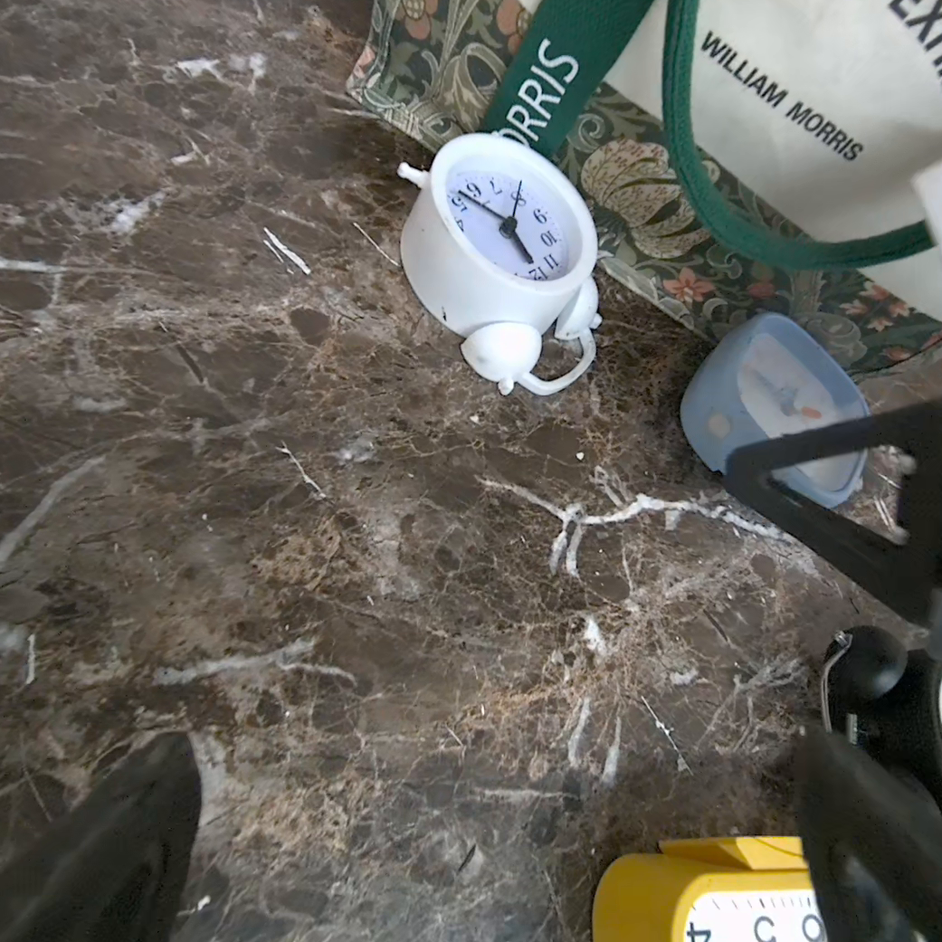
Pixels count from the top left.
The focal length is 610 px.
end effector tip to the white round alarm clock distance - 235 millimeters.
